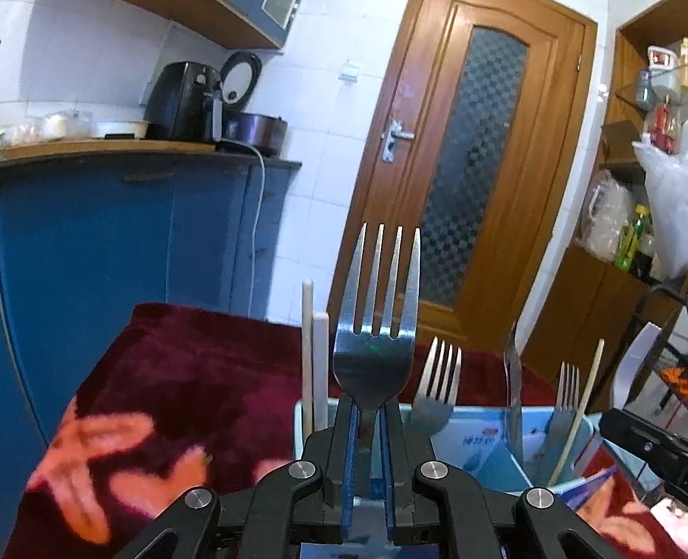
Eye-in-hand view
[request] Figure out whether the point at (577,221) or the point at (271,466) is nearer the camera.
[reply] The point at (271,466)
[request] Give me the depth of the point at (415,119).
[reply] 125.6cm
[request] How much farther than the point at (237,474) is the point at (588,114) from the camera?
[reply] 86.4cm
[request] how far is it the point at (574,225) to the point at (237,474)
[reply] 143.7cm
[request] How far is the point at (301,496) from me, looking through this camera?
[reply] 6.8cm
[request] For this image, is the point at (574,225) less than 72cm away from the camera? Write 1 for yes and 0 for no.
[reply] 0
